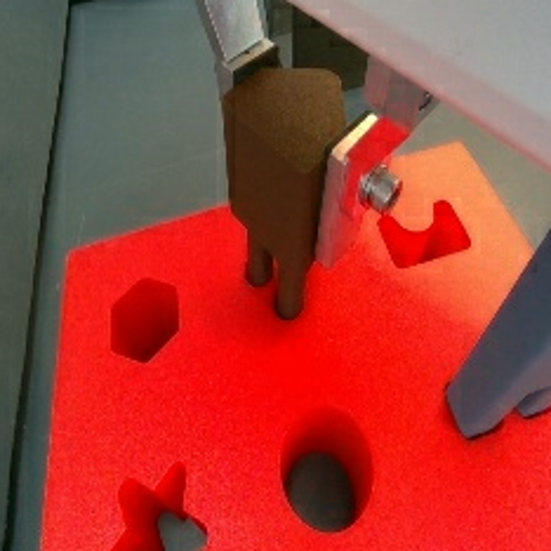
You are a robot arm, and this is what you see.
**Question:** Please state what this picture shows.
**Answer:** The picture shows a brown two-pronged piece held between metal gripper fingers above a red board with shaped holes.

**Question:** Check whether the distance from the camera to pixel (248, 519) exceeds 0.3 m.
**Answer:** no

**Question:** quick check: pixel (340, 279) or pixel (533, 323) closer to cam?
**Answer:** Pixel (533, 323) is closest.

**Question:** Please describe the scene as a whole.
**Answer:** A red board with several shaped openings, including a round one and a six-sided one, rests on a grey surface. Above it, metal fingers hold a brown piece with two prongs pointing downward. Grey parts also extend into the view from the upper right and the right edge.

**Question:** hey which is further back, the hexagon near (147, 321) or pixel (104, 413)
**Answer:** The hexagon near (147, 321) is deeper.

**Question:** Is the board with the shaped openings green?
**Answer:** No, it is not green.

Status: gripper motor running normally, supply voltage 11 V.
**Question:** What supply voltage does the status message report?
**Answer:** 11 V

